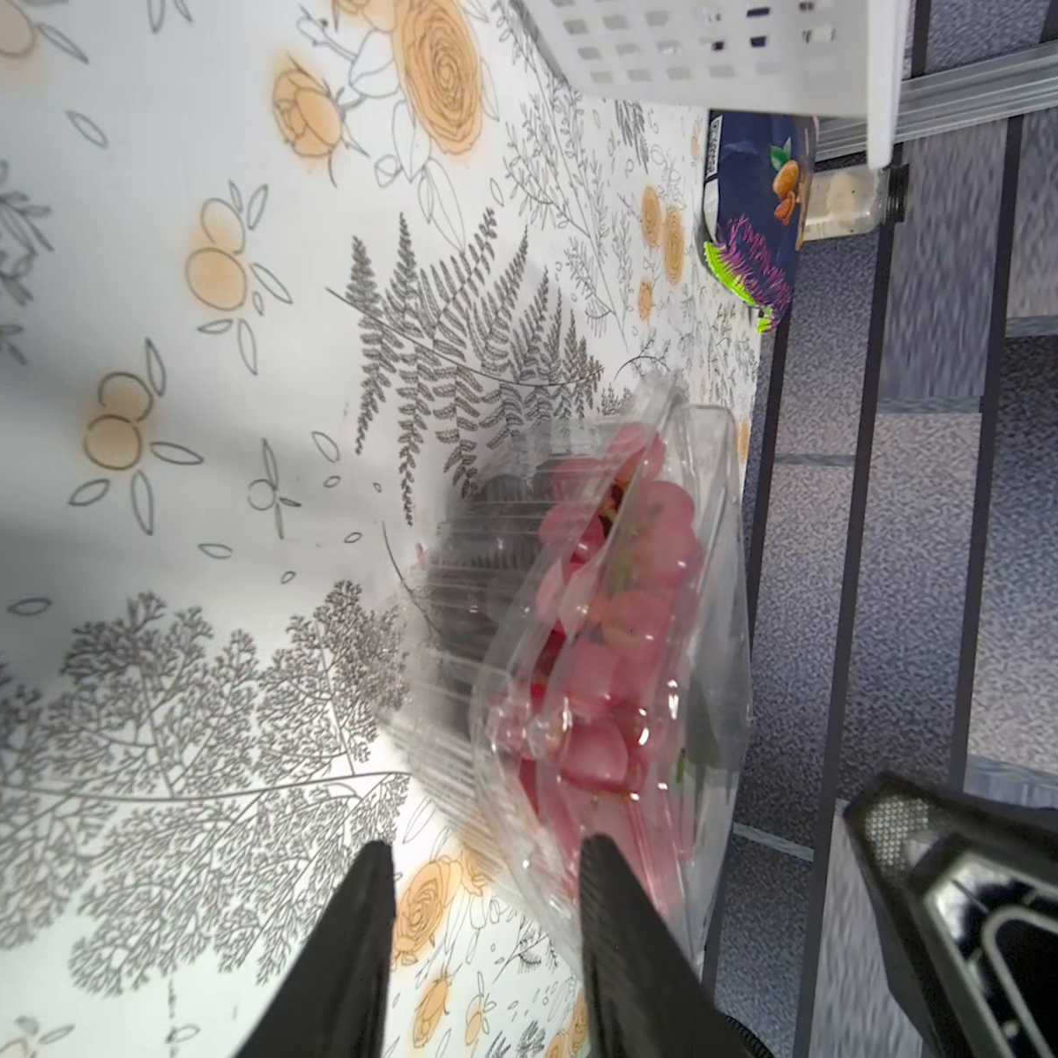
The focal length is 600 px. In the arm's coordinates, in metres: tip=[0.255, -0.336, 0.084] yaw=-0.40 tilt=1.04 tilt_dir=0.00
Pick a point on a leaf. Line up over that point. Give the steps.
Leaf: pixel (92, 490)
Spot straight below the gripper: (227, 751)
Error right in the picture ≈ -0.023 m
Error up in the picture ≈ 0.055 m
Picture right, in the arm's axes = (cos(yaw), sin(yaw)) = (cos(-0.40), sin(-0.40)) = (0.921, -0.389)
Picture up, in the arm's axes = (-sin(yaw), cos(yaw)) = (0.389, 0.921)
Move = error right × picture right + error up × picture up = -0.023 × (0.921, -0.389) + 0.055 × (0.389, 0.921) = (0.000, 0.060) m
Goal = tip + move = (0.255, -0.336) + (0.000, 0.060) = (0.255, -0.276) m
Length of the move = √(0.000² + 0.060²) = 0.060 m
Lined up to begin with (within 0.02 m)? 0.060 ≥ 0.02, so no
